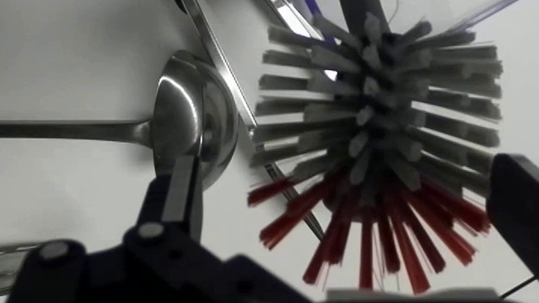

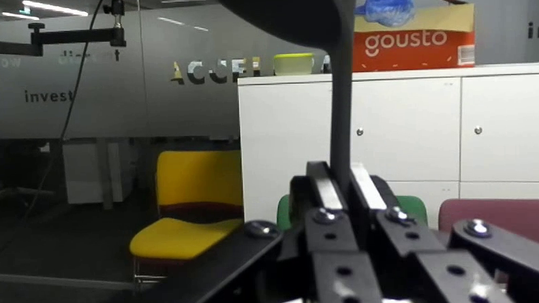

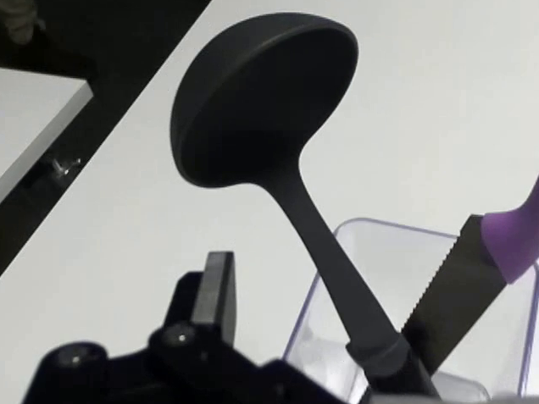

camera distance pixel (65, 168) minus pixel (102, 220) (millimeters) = 160
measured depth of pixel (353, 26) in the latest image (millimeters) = 722
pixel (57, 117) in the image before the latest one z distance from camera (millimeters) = 2575
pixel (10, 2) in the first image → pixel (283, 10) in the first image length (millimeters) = 165
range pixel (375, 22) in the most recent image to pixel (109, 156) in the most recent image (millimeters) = 361
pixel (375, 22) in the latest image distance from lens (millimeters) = 720
